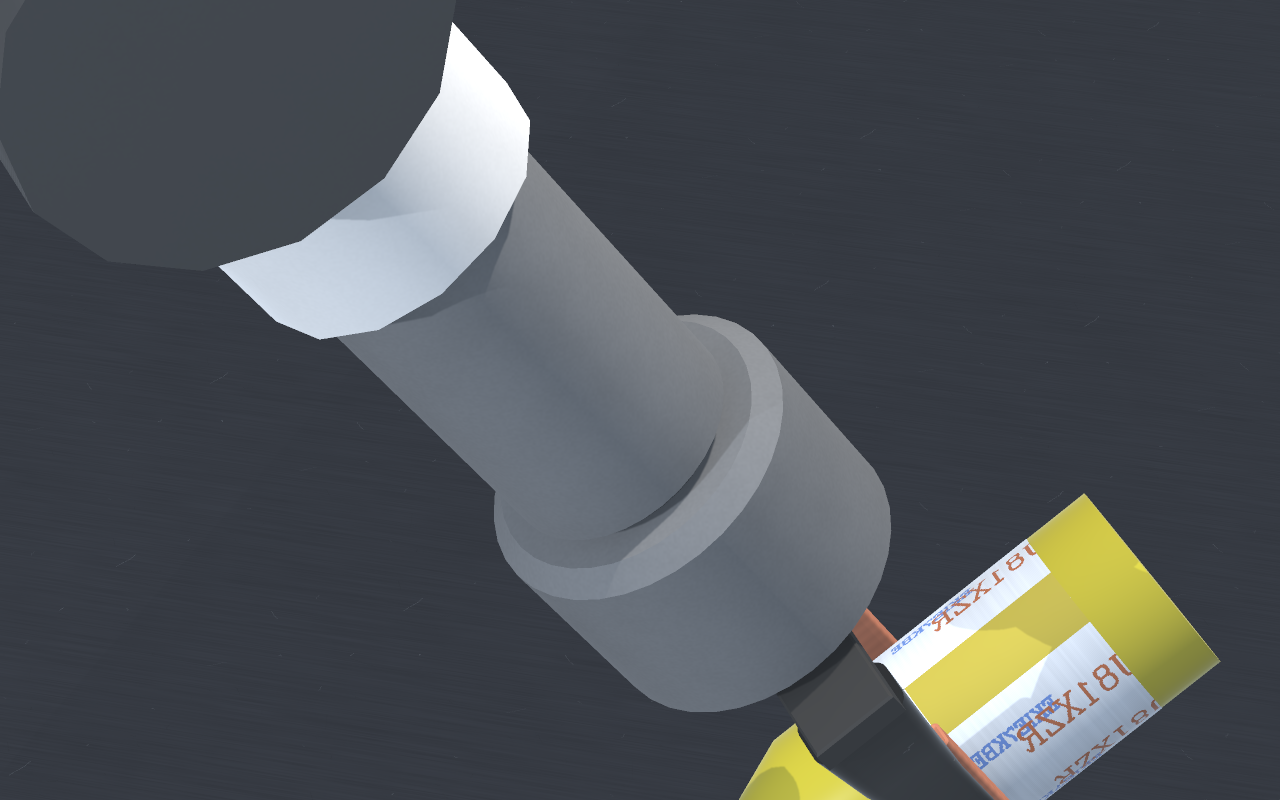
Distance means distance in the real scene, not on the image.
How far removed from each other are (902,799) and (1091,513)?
7.6cm

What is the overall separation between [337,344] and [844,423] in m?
0.31

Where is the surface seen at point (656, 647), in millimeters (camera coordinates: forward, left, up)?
(635, -3, -45)

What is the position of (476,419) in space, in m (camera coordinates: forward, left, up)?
(0.597, 0.028, -0.003)

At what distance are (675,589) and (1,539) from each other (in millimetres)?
1404

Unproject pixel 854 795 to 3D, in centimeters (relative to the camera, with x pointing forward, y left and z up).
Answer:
(69.7, -4.3, -7.9)

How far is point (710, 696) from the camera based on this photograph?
2.123ft

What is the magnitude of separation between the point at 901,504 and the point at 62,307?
0.54 meters

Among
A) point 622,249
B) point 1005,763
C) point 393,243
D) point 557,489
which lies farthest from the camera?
point 622,249

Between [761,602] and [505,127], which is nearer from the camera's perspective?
[505,127]

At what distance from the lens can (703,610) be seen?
62.7 centimetres

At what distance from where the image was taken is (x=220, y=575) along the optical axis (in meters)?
1.95

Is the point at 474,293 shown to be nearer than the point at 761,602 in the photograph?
Yes

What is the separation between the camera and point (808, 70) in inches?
92.09

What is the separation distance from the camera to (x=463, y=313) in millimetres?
578

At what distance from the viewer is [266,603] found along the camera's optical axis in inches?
76.09

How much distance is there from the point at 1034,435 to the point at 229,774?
0.52 m

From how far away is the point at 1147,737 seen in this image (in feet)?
6.06

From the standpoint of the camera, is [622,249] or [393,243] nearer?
[393,243]

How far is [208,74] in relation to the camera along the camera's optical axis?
20.20 inches

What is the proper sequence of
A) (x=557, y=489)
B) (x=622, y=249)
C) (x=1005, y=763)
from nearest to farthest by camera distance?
(x=557, y=489)
(x=1005, y=763)
(x=622, y=249)

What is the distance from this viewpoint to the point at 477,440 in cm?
60.3

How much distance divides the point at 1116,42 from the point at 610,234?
40.4cm
